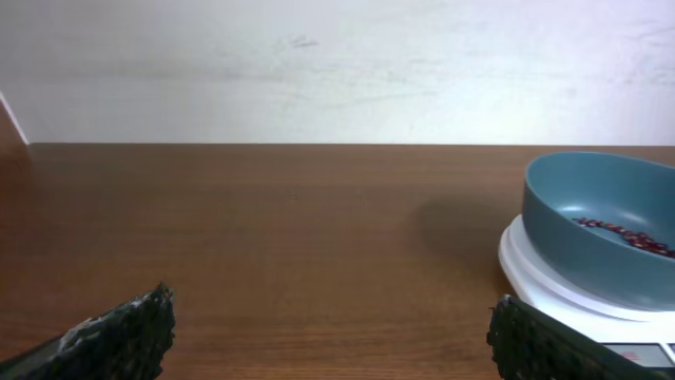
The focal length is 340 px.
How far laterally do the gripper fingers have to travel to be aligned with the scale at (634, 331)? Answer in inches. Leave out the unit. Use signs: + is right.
8.9
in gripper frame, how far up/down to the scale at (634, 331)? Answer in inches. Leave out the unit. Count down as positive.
5.5
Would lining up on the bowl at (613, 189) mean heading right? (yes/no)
yes
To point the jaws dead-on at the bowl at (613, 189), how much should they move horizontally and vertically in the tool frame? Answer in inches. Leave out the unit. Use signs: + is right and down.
[11.0, 3.1]
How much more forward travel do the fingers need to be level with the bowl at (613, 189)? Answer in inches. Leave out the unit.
9.5
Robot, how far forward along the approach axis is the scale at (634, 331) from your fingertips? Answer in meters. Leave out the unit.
0.116
